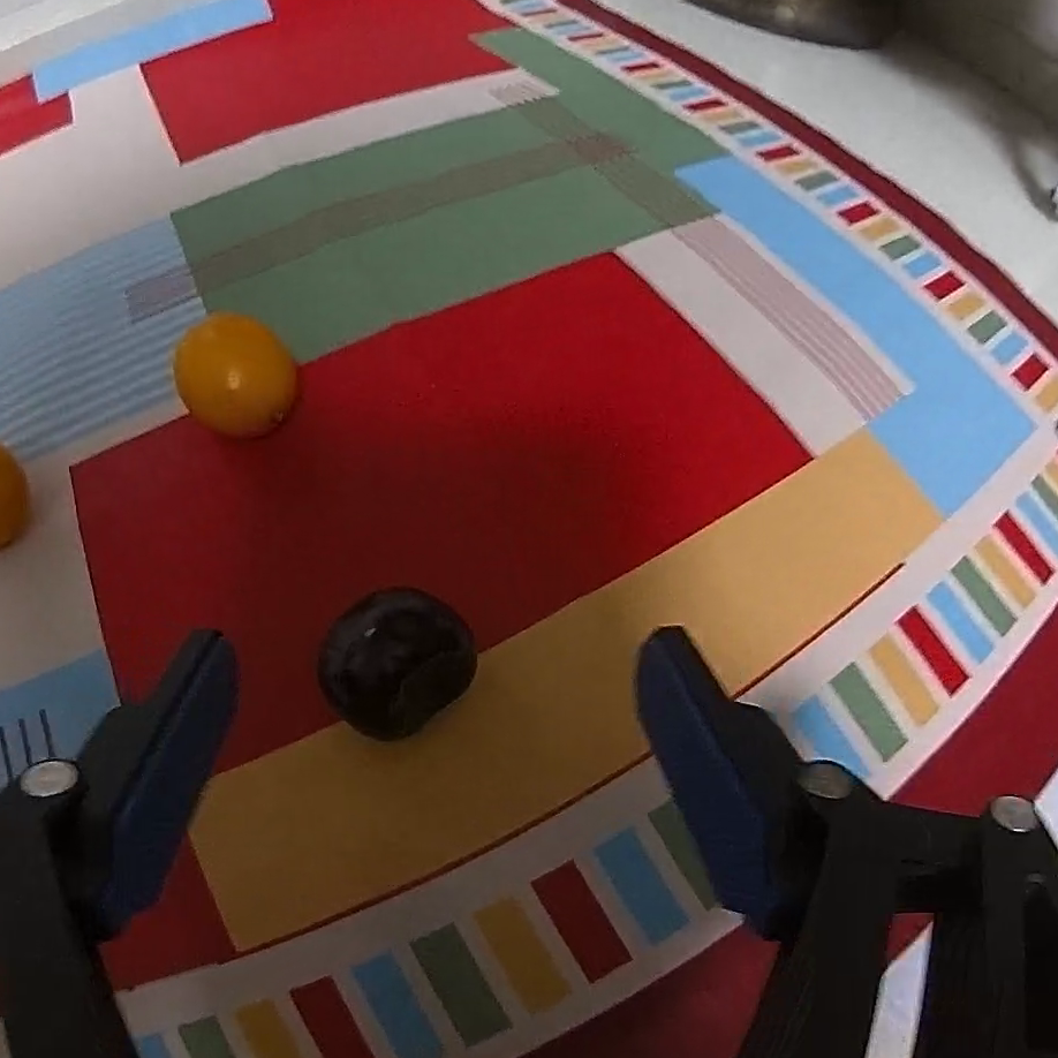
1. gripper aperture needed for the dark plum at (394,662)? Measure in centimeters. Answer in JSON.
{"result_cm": 3.0}
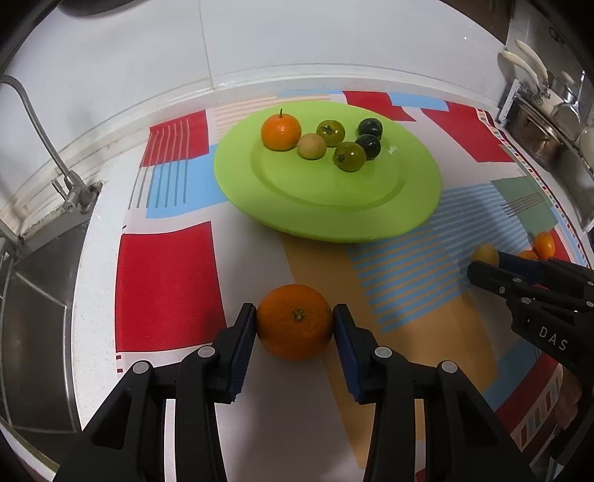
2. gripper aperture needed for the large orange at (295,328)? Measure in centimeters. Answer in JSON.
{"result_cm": 3.6}
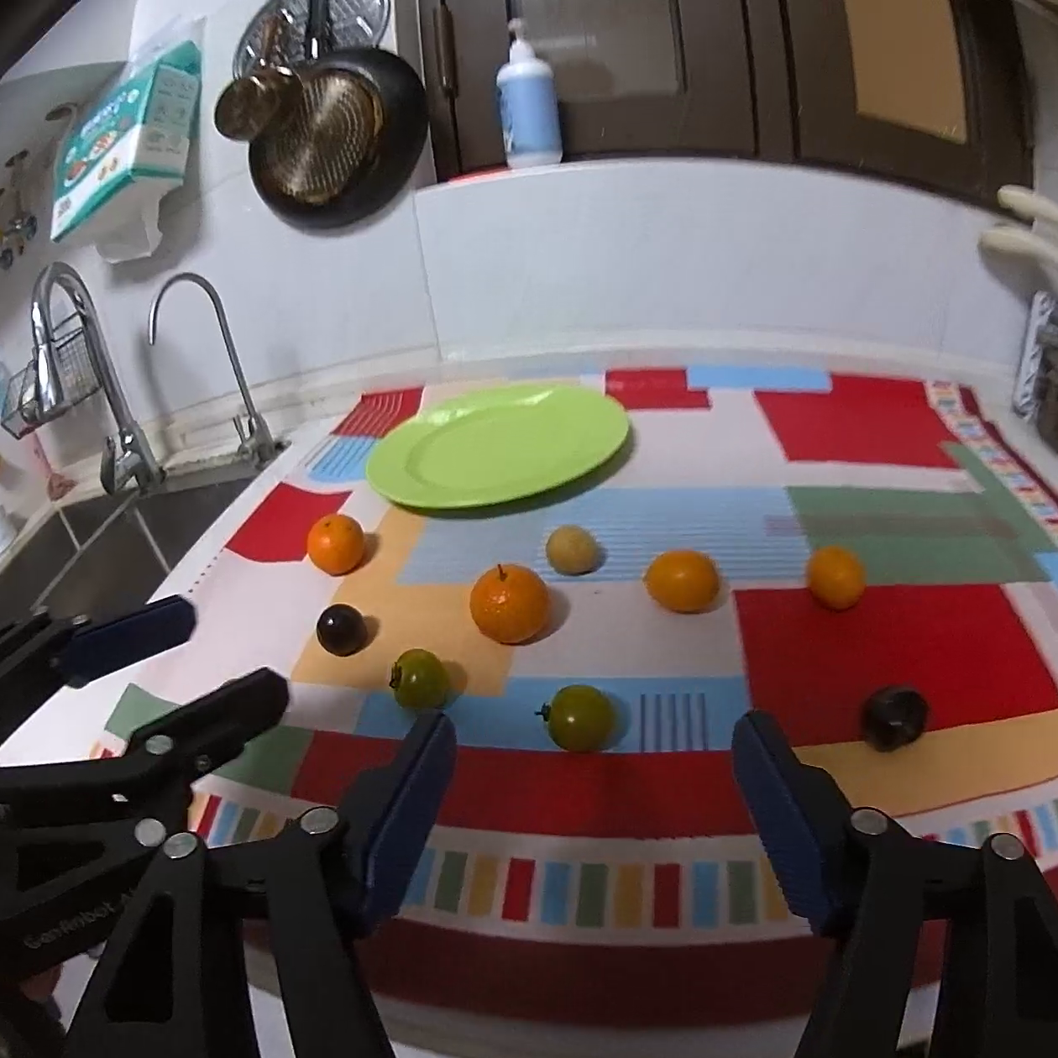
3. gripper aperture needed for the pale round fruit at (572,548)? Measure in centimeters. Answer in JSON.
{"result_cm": 3.1}
